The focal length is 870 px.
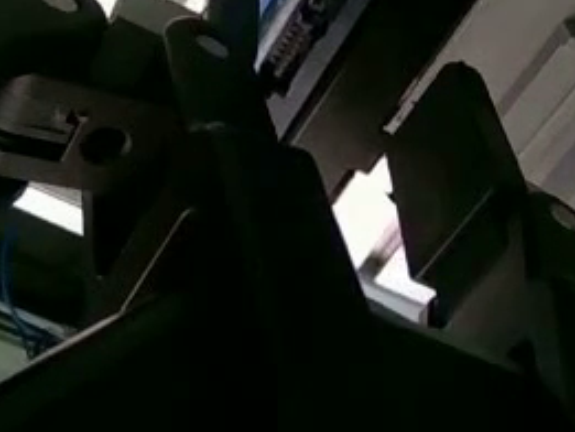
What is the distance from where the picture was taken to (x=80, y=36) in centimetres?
10.6

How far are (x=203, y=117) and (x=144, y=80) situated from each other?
18 millimetres

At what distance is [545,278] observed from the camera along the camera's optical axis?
0.332ft

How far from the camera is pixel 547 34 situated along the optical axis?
0.281 metres

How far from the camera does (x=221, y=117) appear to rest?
0.102 meters

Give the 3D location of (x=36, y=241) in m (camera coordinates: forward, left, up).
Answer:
(1.359, 0.389, -0.038)

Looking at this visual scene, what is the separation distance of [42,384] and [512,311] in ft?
0.185

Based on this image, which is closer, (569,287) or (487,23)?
(569,287)

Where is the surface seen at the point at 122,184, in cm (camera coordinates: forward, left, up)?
(11.7, 2.2, 0.4)

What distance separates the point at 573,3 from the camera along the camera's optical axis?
0.898 ft

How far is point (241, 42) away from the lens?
5.04 inches

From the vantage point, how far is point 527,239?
11.0 cm

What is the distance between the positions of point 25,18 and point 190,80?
2.2cm

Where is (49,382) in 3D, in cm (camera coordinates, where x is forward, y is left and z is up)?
(7.1, 1.9, -1.3)

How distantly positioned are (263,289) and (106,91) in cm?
4.5

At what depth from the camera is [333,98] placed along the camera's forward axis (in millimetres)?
134

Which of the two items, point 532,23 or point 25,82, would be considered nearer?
point 25,82

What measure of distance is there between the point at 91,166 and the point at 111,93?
0.034ft

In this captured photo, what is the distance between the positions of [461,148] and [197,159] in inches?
2.03

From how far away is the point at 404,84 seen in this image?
0.133m
